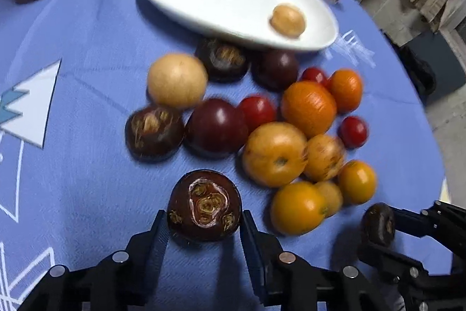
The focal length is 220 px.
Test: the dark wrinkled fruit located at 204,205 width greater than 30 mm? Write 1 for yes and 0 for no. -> 1
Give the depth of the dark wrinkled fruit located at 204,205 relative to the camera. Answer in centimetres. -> 11.3 cm.
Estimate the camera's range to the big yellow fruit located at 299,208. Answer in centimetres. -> 12.4 cm.
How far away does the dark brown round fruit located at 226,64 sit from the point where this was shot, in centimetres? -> 16.4 cm.
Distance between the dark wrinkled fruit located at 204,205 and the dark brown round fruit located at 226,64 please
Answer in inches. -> 4.5 in.
